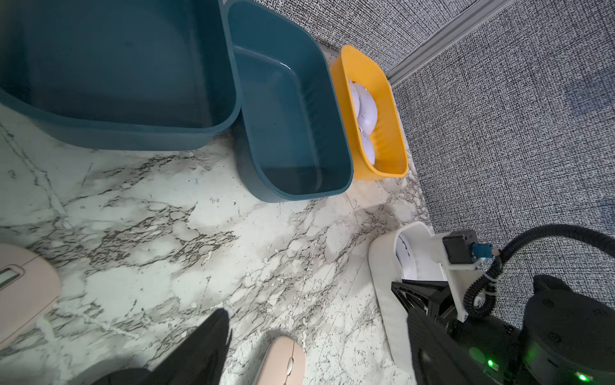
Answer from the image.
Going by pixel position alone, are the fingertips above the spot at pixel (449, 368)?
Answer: Yes.
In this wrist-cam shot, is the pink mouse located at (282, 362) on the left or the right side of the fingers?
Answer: From the hand's current position, the pink mouse located at (282, 362) is to the left.
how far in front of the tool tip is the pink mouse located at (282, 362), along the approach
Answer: The approach-axis offset between the TCP and the pink mouse located at (282, 362) is 7.0 cm.
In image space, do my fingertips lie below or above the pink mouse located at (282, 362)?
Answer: The fingertips appear above the pink mouse located at (282, 362) in the photo.
